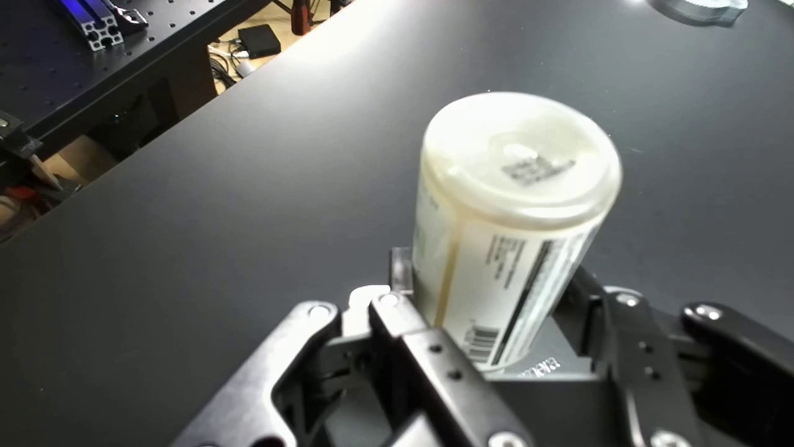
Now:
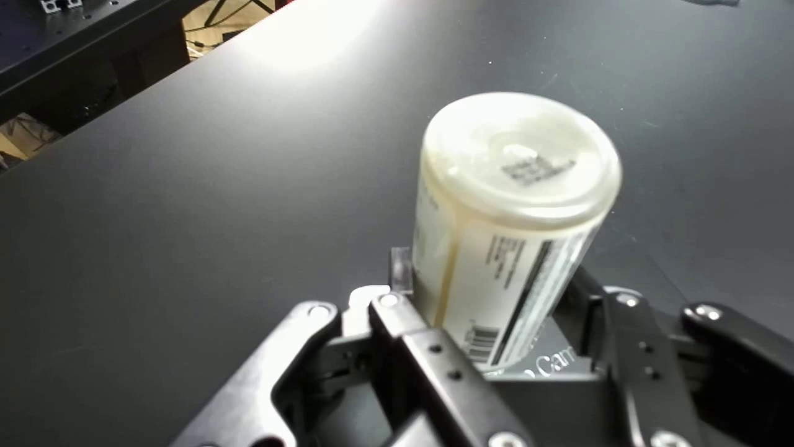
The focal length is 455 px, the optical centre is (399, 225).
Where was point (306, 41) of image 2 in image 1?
[320, 71]
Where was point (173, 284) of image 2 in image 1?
[207, 300]
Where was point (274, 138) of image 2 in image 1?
[292, 167]
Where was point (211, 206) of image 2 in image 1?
[237, 230]
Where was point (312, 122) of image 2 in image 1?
[325, 151]
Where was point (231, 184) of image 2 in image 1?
[254, 210]
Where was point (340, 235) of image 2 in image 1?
[348, 256]
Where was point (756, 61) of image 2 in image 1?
[748, 82]
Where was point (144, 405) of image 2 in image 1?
[186, 403]
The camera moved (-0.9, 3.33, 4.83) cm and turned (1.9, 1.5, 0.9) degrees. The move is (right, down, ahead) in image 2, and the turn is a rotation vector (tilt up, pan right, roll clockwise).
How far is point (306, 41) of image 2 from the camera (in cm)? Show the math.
Same point in image 1: (320, 71)
Lens distortion: small
Without the rotation = (320, 71) rotated by (-1.9, -1.5, -0.9) degrees = (306, 88)
Parallax in y = 88 − 41 = 47 px
Pixels from centre = 88 − 225 = -137 px
Depth = (focal length × move down − pixels from centre × move ahead) ÷ parallax = (455 × 3.33 − (-137) × 4.83) ÷ 47 = (1515.15 − (-661.71)) ÷ 47 = 2176.86 ÷ 47 = 46.3 cm
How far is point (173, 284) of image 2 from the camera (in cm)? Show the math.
Same point in image 1: (207, 300)
Lens distortion: small
Without the rotation = (207, 300) rotated by (-1.9, -1.5, -0.9) degrees = (193, 320)
Parallax in y = 320 − 284 = 36 px
Pixels from centre = 320 − 225 = 95 px
Depth = (focal length × move down − pixels from centre × move ahead) ÷ parallax = (455 × 3.33 − 95 × 4.83) ÷ 36 = (1515.15 − 458.85) ÷ 36 = 1056.3 ÷ 36 = 29.3 cm
